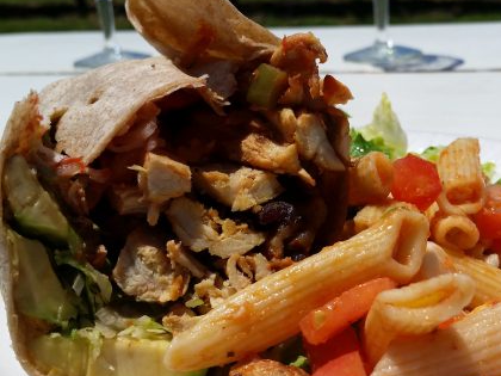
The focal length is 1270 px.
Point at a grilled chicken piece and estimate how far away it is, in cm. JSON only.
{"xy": [210, 229], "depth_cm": 24.8}
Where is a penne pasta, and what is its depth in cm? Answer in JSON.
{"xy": [301, 293], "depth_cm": 23.6}
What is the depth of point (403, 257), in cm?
24.3
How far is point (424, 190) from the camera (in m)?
0.28
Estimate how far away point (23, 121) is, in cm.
23.4
